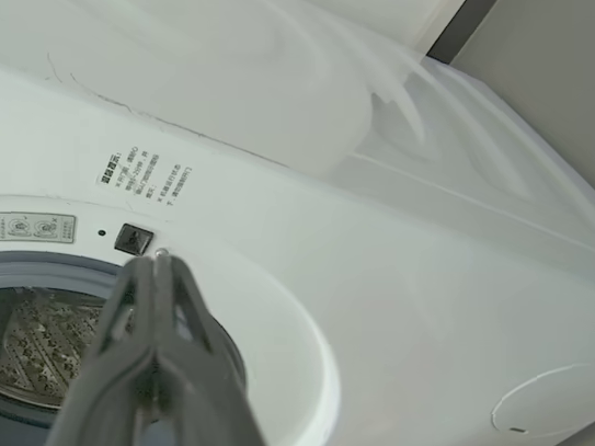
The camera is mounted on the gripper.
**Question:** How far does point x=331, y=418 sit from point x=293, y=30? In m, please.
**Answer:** About 0.399 metres apart.

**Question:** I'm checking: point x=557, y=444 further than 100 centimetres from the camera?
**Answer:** nope

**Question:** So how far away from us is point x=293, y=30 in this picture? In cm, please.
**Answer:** Depth: 60.6 centimetres.

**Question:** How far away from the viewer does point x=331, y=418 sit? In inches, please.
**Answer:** Approximately 19.4 inches.

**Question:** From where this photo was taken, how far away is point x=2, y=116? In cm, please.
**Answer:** I'd estimate 26.4 centimetres.

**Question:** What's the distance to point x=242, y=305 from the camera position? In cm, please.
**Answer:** Looks like 41.3 centimetres.

